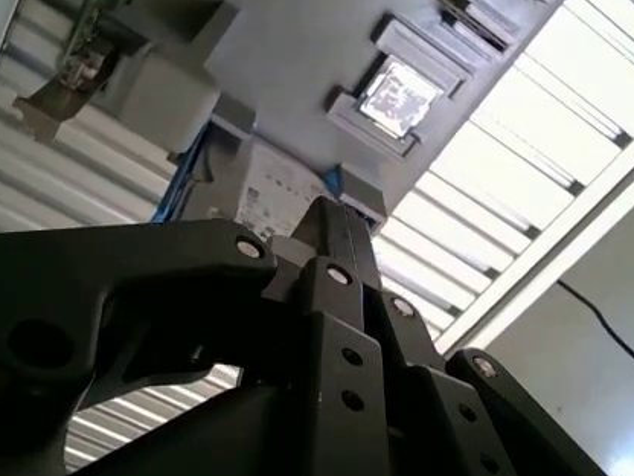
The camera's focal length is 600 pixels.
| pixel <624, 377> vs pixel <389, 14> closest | pixel <389, 14> |
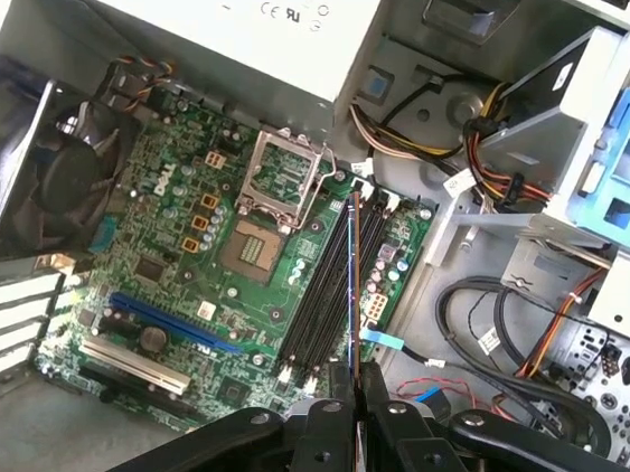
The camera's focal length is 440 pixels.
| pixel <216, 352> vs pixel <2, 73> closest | pixel <2, 73> |
